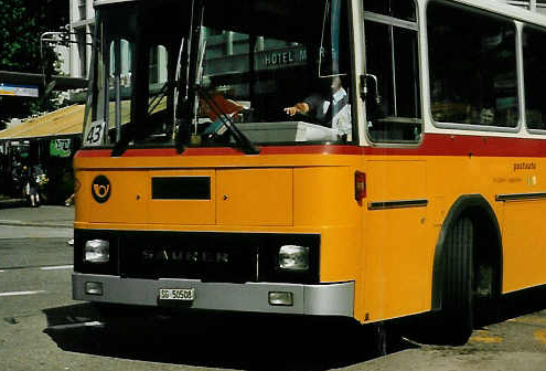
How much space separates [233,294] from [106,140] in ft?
5.42

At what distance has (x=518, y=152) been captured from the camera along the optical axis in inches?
371

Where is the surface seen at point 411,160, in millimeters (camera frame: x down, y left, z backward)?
(-179, -1007, -7716)

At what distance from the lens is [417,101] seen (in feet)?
25.8

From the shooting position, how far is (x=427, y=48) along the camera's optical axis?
8042 millimetres

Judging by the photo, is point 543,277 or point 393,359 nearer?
point 393,359

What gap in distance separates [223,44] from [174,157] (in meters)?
0.86

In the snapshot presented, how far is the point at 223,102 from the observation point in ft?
24.5

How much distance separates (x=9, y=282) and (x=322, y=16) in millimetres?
7382

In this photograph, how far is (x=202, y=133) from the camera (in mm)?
7483

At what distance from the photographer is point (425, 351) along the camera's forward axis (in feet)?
26.9

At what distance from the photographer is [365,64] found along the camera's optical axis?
721 centimetres

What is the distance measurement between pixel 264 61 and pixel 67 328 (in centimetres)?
346

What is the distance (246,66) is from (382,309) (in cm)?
193

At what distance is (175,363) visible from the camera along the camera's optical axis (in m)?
7.77

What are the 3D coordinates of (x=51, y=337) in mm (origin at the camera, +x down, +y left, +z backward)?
(1249, 1823, -8997)

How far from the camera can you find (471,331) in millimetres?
8625

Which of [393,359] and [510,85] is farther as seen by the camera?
[510,85]

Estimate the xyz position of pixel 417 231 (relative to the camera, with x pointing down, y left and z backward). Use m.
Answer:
(0.34, -1.06, -7.82)

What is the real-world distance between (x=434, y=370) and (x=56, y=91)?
126ft
